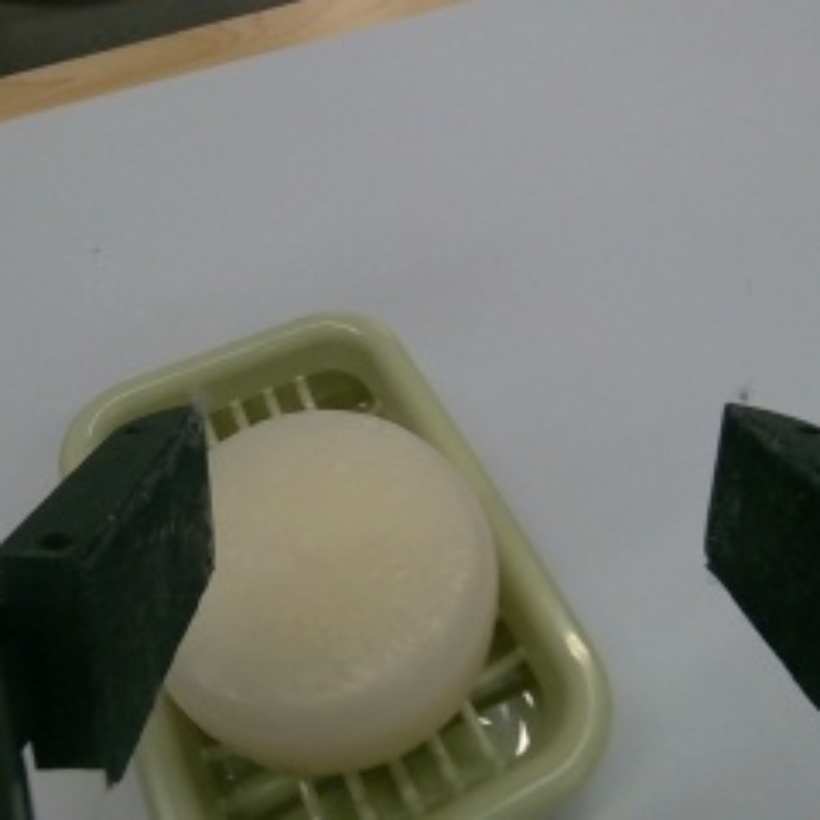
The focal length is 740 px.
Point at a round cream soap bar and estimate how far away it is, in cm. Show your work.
Pixel: (343, 592)
Edges: (307, 773), (375, 417)
Size in pixels = sqrt((375 - 307)^2 + (773 - 417)^2) = 362 px
Actual size ≈ 6.7 cm
Distance = focal length * actual size / size in pixels = 740 * 6.7 / 362 = 13.7 cm
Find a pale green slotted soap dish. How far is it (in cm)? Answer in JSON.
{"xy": [565, 685], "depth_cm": 13.9}
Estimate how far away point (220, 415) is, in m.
0.189
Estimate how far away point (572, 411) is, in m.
0.209
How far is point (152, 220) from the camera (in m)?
0.257
